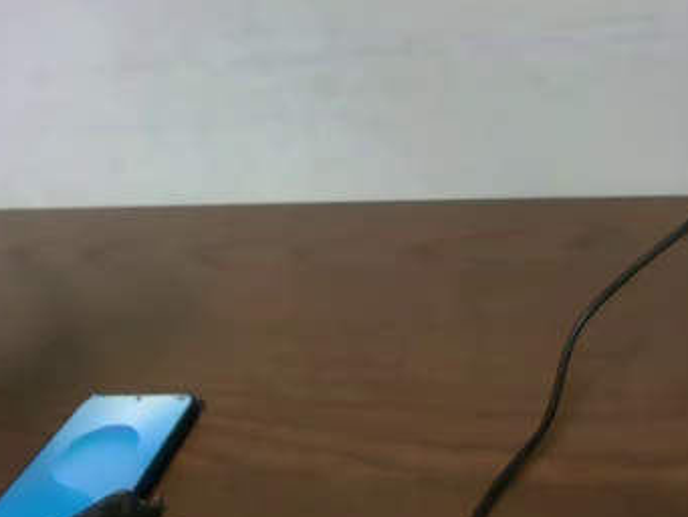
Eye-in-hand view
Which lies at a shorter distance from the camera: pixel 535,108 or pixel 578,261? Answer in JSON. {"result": "pixel 578,261"}
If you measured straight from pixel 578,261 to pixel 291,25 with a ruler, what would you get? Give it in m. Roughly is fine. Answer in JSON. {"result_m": 0.32}
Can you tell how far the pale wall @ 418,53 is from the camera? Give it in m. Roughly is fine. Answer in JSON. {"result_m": 0.57}
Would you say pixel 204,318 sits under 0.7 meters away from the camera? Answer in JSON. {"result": true}
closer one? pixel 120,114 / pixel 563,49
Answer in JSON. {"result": "pixel 563,49"}
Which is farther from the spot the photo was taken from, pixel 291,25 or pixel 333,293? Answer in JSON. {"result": "pixel 291,25"}
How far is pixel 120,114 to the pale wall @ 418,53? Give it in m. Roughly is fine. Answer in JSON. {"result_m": 0.31}
